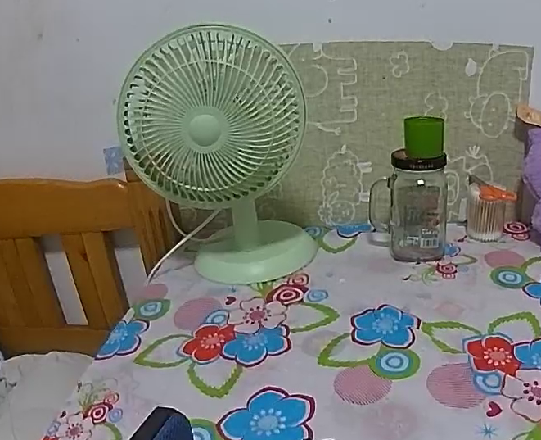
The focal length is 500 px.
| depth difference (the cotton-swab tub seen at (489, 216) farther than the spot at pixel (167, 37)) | 15.2 cm. |
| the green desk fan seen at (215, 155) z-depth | 54.9 cm. |
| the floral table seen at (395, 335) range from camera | 49.8 cm. |
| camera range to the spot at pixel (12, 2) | 74.7 cm. |
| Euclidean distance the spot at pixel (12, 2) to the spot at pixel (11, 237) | 41.8 cm. |
